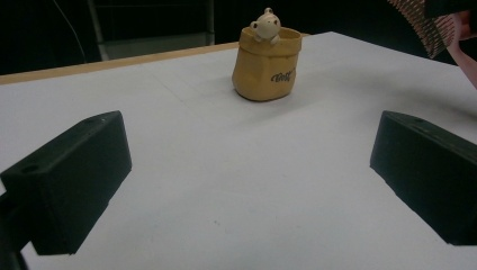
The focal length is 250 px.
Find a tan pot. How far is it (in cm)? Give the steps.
Pixel: (263, 75)
Opposite edges: (238, 57), (295, 69)
Span in the image = √((295 - 238)² + (69 - 57)²) = 58 px
True span ≈ 7.4 cm
Depth = focal length · true span / span in the image = 250 · 7.4 / 58 = 31.9 cm
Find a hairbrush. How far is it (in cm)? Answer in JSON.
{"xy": [438, 30], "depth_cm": 27.0}
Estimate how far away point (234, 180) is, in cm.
20.2
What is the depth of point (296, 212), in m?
0.18
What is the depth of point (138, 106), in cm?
29.1
